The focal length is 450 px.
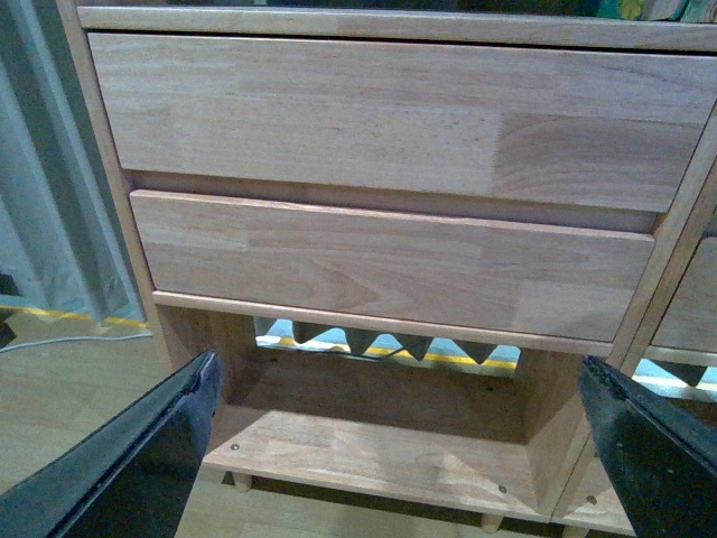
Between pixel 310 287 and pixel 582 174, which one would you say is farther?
pixel 310 287

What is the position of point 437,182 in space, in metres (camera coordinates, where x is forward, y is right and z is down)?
(0.422, 0.075, -0.088)

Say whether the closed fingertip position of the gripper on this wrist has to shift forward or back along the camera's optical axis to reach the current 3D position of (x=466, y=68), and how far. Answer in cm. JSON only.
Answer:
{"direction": "forward", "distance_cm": 26.6}

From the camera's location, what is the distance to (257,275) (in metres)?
0.517

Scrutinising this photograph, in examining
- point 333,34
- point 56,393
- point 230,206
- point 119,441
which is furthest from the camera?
point 56,393

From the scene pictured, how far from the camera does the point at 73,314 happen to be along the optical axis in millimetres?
1246

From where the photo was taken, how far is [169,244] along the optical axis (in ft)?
1.691

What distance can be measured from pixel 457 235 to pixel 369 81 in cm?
16.9

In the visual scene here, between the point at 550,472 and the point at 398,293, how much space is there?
1.289 feet

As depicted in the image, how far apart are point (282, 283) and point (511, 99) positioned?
0.992 ft

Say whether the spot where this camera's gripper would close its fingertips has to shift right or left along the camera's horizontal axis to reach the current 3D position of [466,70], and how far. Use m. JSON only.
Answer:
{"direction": "right", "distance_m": 0.081}

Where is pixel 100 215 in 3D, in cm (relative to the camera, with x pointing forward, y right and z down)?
(103.3, -60.0, -13.9)

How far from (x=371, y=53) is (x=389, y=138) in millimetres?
73

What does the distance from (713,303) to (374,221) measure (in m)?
0.356

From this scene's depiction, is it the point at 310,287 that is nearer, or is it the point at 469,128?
the point at 469,128

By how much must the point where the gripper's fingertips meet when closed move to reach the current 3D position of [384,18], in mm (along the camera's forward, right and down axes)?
(258, 13, -229)

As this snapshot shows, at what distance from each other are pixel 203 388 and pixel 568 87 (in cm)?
38.2

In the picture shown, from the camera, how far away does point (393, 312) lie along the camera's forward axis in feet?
1.682

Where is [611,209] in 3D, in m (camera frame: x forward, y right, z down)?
(0.418, 0.238, -0.062)

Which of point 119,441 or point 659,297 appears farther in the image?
point 659,297

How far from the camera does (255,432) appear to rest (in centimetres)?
79.9

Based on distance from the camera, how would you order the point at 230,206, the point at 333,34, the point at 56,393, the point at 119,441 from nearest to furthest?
the point at 119,441 → the point at 333,34 → the point at 230,206 → the point at 56,393

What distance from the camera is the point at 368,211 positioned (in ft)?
1.501

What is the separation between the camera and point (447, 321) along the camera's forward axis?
0.507 m

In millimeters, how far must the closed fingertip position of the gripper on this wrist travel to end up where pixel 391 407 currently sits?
788

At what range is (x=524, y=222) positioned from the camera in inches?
17.31

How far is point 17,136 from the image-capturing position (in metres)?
0.942
